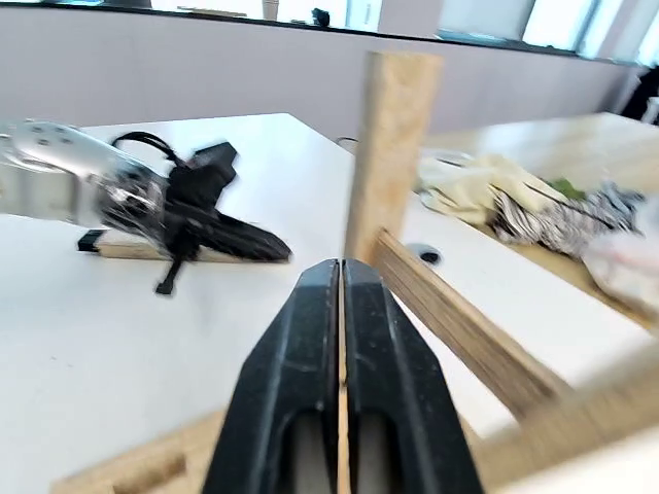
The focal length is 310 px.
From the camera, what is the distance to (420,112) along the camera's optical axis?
0.165 metres

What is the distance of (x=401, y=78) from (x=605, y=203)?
611mm

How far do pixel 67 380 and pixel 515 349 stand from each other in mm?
317

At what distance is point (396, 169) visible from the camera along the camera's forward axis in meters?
0.175

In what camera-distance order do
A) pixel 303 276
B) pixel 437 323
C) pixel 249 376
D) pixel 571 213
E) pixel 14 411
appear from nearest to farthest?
pixel 249 376 → pixel 303 276 → pixel 437 323 → pixel 14 411 → pixel 571 213

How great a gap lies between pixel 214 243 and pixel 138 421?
14.5cm

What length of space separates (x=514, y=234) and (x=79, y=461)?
1.792 feet

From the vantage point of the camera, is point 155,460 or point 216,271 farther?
point 216,271

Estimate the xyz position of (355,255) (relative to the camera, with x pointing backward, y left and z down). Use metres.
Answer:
(-0.191, -0.012, -0.001)

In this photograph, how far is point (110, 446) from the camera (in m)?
0.214

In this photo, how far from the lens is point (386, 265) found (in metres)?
0.182

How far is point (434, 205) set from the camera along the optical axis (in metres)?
0.506

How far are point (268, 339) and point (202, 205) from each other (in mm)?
229

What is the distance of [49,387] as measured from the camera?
0.242 meters

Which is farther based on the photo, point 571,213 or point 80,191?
point 571,213

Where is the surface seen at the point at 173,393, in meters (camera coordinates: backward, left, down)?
(-0.246, 0.128, 0.107)

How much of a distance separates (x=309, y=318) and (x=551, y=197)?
61.0 centimetres

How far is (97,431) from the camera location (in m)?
0.221

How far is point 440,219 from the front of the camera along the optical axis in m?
0.510

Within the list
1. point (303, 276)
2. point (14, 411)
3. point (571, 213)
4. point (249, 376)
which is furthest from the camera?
point (571, 213)

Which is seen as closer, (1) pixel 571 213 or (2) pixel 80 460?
(2) pixel 80 460

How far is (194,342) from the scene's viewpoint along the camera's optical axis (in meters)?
0.286

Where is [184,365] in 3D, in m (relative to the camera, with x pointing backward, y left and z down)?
(-0.266, 0.129, 0.092)
